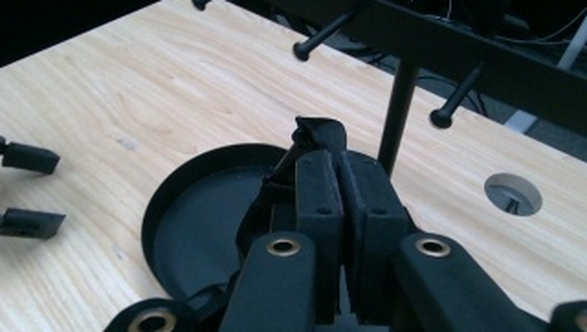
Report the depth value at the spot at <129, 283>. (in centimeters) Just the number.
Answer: 29.9
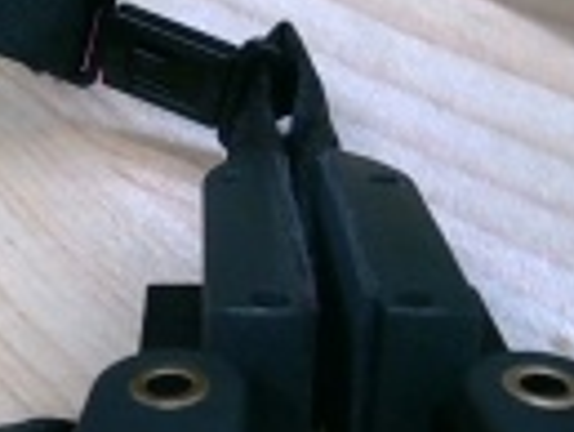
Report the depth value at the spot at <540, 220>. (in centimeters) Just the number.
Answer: 12.0
